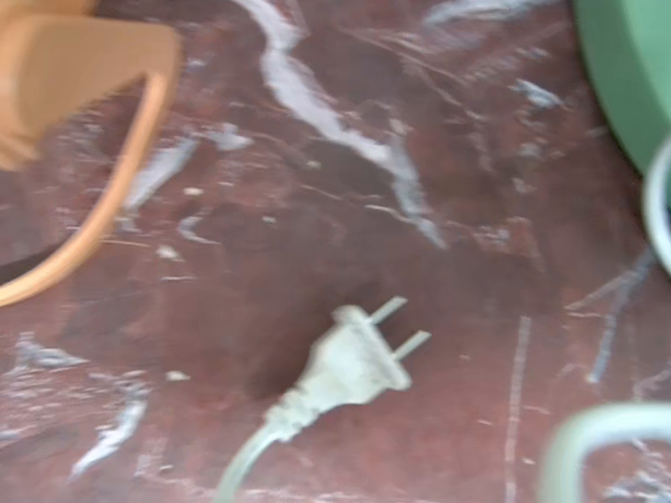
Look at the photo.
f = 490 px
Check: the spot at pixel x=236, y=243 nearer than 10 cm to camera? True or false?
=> false
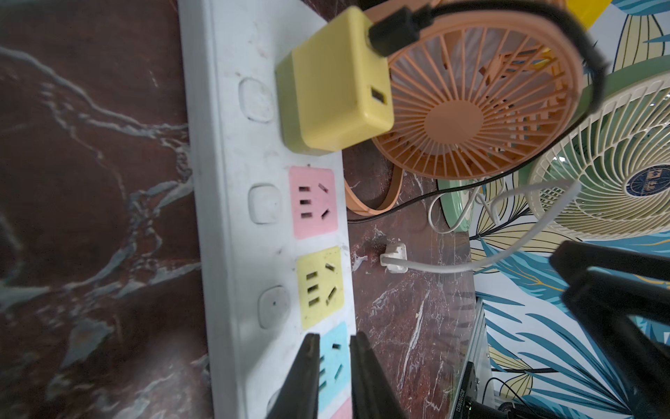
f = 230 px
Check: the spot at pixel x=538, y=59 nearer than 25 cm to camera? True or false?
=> true
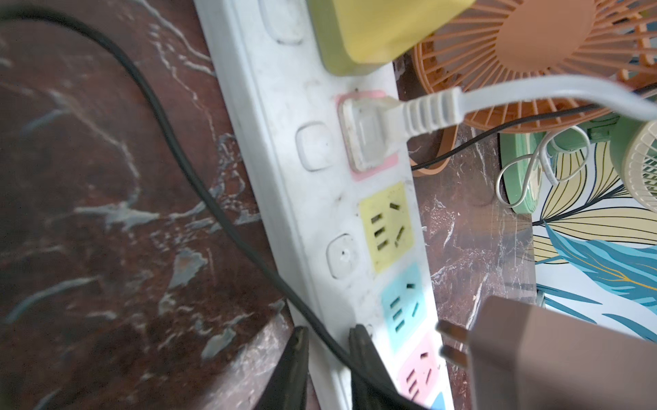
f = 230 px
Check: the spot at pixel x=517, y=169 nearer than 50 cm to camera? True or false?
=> true
